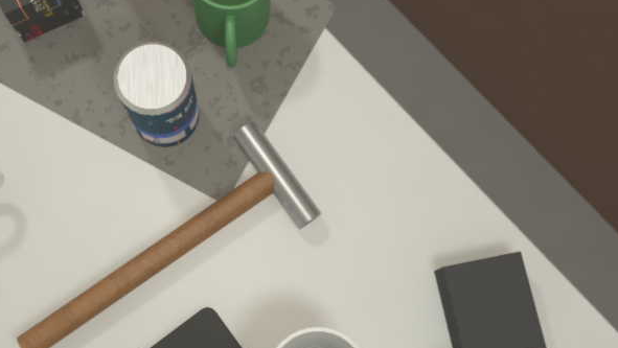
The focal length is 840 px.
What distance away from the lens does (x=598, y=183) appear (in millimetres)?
1431

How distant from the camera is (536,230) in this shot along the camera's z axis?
149.9 centimetres

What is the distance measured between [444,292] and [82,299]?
0.33 metres

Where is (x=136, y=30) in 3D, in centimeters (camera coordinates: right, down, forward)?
(-17.5, -14.5, 84.4)

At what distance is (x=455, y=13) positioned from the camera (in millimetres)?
1402

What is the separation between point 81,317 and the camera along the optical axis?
2.491 ft

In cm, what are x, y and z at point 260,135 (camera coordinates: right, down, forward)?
(-4.6, -3.7, 80.6)

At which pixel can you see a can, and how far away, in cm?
(158, 93), 70.6 cm

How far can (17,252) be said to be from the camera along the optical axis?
0.79 metres

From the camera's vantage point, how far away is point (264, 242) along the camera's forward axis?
808mm

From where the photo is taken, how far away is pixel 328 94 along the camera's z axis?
0.84 m

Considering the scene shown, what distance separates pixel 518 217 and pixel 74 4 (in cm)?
94.6

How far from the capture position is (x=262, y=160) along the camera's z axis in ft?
2.62
